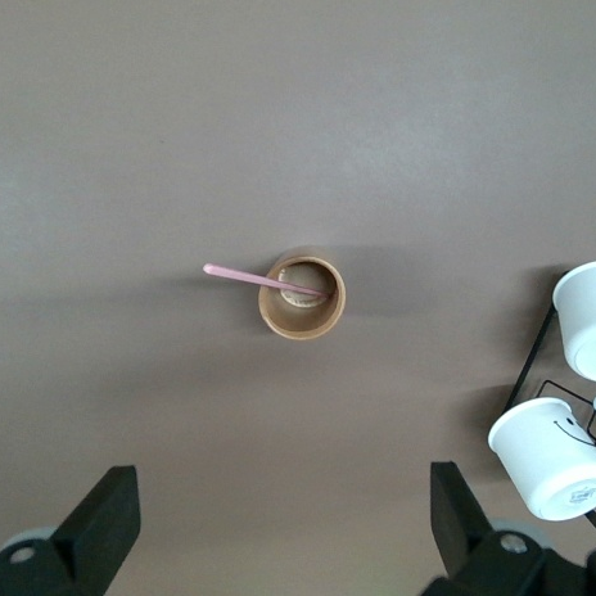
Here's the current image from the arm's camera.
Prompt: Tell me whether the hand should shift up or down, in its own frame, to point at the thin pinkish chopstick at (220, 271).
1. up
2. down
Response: 1

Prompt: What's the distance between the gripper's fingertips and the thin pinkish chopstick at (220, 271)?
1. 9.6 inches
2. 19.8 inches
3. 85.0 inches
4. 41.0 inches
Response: 1

